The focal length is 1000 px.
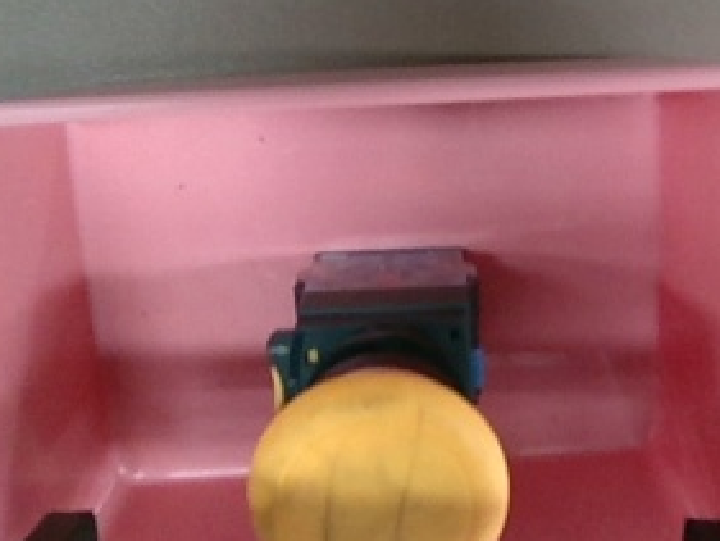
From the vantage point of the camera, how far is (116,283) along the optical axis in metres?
0.22

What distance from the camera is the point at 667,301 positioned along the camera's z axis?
0.22 metres

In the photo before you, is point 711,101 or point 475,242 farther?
point 475,242

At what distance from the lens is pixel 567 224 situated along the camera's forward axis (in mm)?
216

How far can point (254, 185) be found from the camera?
21.5 centimetres

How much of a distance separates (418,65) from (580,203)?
46mm

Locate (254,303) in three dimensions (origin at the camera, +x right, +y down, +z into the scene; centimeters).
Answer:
(-2.3, 0.7, 22.4)

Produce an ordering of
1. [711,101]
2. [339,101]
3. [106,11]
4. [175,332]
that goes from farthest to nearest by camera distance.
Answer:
[175,332]
[106,11]
[711,101]
[339,101]

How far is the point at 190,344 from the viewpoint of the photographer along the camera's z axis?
0.747ft

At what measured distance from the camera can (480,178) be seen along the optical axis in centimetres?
21.3

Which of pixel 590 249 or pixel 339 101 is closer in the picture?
pixel 339 101

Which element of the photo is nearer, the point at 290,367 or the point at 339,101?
the point at 339,101

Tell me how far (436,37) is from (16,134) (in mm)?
84

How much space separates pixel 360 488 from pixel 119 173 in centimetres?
9.9

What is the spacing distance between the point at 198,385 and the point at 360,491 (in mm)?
91

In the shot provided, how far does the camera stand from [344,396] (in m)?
0.15

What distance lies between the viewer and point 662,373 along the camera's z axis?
22.3 centimetres

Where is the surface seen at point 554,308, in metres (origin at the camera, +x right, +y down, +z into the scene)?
(0.044, 0.009, 0.223)

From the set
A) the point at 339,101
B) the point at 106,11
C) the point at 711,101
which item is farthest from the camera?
the point at 106,11

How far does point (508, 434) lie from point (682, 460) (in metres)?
0.04

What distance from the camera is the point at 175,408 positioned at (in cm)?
23.3

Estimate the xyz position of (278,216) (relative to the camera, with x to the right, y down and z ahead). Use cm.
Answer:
(-1.7, -1.2, 21.7)

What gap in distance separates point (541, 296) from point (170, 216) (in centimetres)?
8.3
